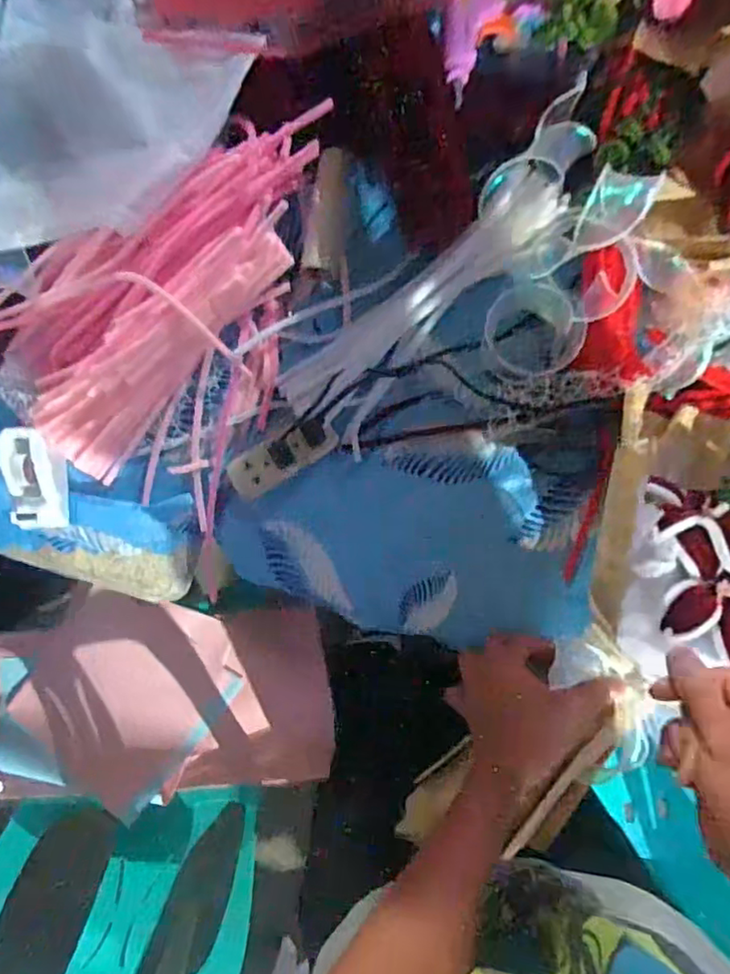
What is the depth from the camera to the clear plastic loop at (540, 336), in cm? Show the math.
Edge pixels: (483, 330), (585, 329)
True size across the view ≈ 9.4 cm
Size in pixels = sqrt((585 - 483)^2 + (330 - 329)^2) = 102 px
Focal length ≈ 620 px
Distance = focal length * true size / size in pixels = 620 * 9.4 / 102 = 57.1 cm
